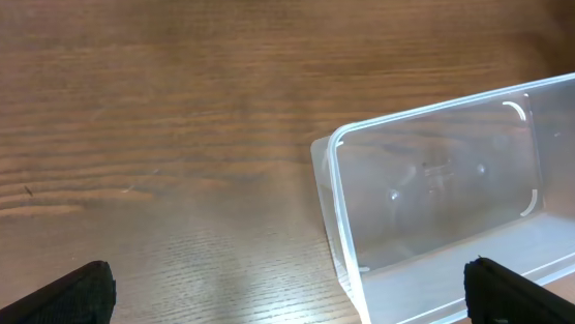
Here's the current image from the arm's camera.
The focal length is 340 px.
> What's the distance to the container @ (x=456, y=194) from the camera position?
0.391 m
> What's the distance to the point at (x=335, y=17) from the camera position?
0.351 m
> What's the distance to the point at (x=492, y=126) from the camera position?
0.398 m
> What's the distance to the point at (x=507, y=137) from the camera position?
0.403 m
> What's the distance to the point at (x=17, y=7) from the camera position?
0.293 m
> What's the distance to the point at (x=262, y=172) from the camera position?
0.342 m
